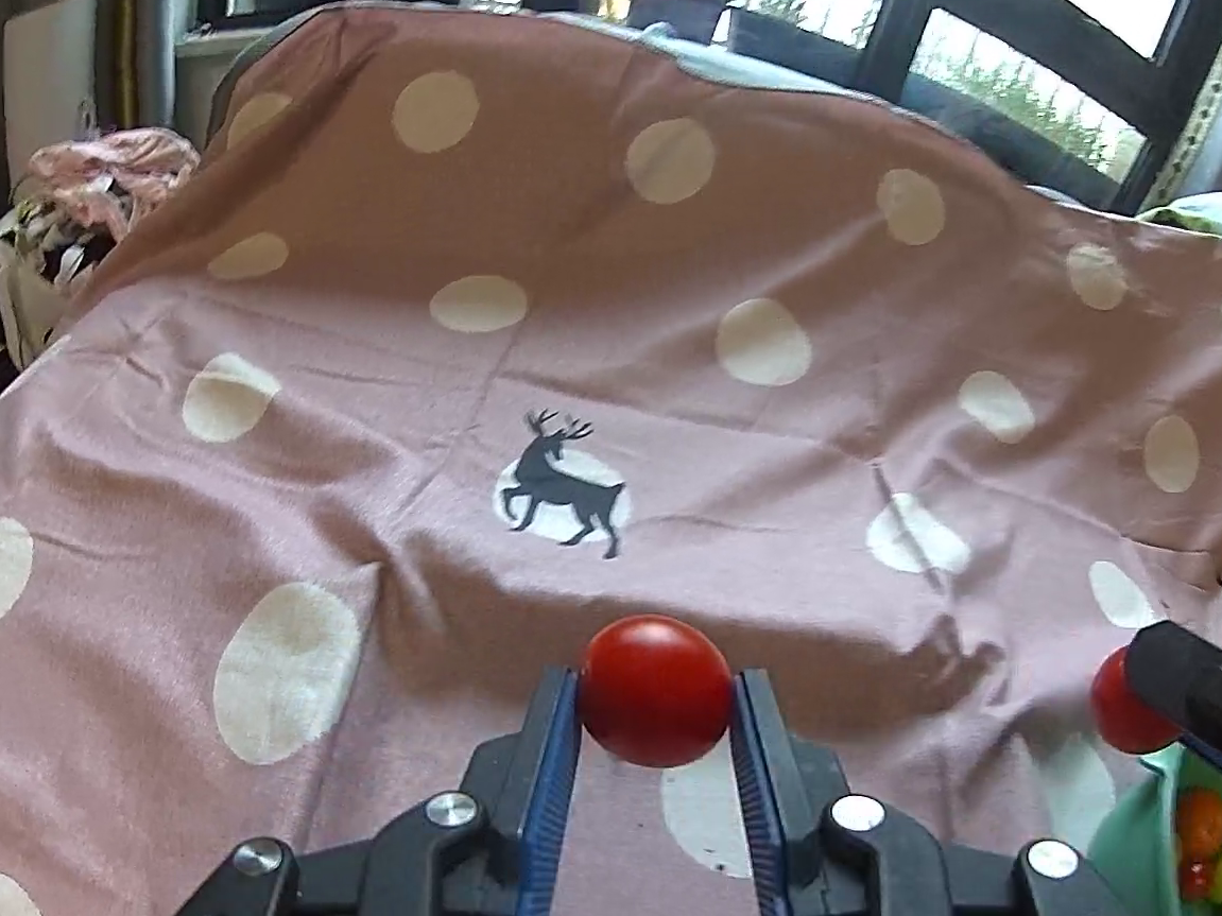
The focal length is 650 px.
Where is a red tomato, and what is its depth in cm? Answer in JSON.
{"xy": [654, 697], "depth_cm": 10.8}
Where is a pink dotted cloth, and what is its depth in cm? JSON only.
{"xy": [447, 425], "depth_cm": 33.4}
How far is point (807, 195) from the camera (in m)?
0.44
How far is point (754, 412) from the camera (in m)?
0.40
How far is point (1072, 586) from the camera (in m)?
0.37
